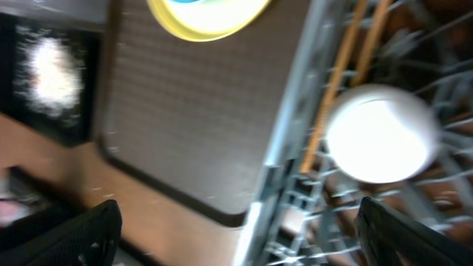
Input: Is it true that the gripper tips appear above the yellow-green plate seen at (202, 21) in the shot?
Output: no
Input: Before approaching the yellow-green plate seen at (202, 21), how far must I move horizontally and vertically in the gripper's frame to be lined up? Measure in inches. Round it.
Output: 2 left; 3 up
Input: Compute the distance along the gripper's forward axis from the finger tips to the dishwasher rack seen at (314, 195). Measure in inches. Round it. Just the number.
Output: 5
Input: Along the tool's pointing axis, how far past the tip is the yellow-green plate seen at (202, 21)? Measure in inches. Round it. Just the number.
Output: 10
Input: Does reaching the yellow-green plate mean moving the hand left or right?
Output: left
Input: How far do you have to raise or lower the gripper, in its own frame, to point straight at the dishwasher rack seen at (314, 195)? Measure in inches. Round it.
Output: 4 down
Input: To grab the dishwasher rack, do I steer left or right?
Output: right
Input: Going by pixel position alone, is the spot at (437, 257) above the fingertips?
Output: no
